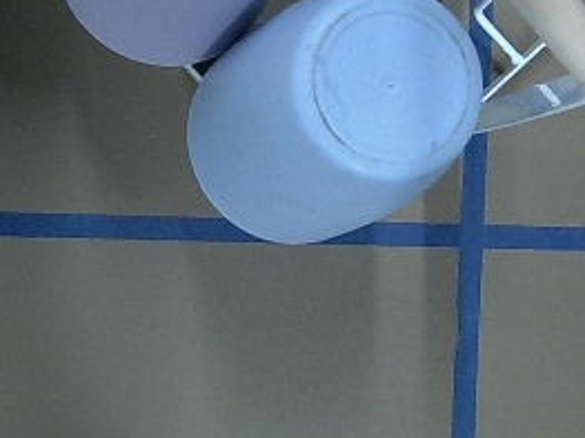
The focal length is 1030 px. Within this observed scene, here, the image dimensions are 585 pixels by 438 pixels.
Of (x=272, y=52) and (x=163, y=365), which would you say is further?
(x=163, y=365)

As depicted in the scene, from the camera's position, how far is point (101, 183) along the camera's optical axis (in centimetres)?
41.4

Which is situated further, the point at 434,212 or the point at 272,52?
the point at 434,212

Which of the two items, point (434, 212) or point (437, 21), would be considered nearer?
point (437, 21)

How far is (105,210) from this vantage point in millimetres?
415

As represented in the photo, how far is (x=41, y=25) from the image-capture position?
409 millimetres

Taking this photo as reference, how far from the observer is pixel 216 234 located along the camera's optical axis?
42.0cm

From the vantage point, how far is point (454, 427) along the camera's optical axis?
43.4cm

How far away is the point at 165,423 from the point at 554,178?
19.1cm

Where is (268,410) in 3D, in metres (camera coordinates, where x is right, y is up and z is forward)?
(-0.010, -0.079, 0.425)

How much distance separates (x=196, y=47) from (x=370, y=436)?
187 mm

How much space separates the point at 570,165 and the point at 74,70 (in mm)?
209

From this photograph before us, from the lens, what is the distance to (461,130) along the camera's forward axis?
10.86 inches

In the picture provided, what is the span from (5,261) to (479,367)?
7.92 inches

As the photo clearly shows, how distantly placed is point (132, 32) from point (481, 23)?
162mm

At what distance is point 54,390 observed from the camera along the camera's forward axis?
0.416m

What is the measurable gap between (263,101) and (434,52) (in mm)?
48

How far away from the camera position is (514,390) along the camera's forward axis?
0.436 metres

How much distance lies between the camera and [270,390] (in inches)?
16.74

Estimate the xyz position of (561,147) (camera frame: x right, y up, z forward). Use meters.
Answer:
(0.112, 0.030, 0.434)

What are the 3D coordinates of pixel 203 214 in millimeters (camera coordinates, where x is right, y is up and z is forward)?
(-37, 2, 419)
